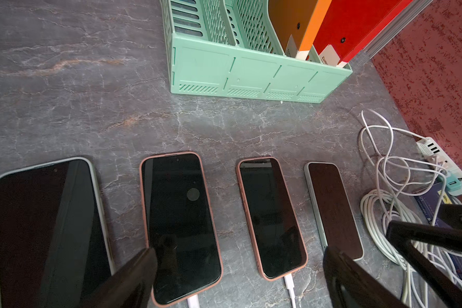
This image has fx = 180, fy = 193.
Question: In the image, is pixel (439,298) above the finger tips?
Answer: No

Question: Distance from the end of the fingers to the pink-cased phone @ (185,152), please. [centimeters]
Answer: Around 16.5 cm

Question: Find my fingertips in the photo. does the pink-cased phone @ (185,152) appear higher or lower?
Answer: Higher

